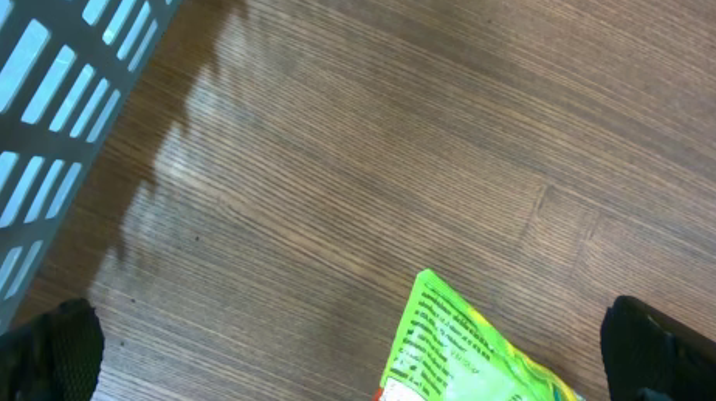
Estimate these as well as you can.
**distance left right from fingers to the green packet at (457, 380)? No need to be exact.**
52 millimeters right

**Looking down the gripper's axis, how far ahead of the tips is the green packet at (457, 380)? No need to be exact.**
103 millimeters

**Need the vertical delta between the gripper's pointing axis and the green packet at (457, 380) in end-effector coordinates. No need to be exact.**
142 millimeters down

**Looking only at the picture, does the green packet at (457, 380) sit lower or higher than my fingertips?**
lower

